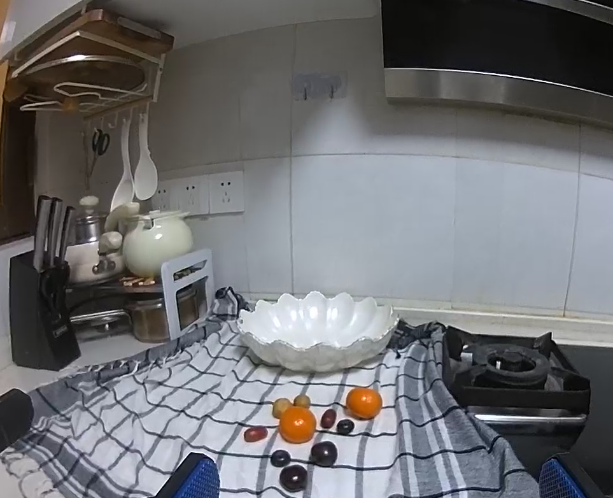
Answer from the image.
Question: I'd like the distance from the camera to pixel column 331, row 409. In cm, please.
Answer: 46.5 cm

Question: Find the distance between pixel column 198, row 200 and the camera. In cm, please.
Answer: 88.0 cm

Question: Find the distance between pixel column 493, row 86 and the camera. In cm, please.
Answer: 57.9 cm

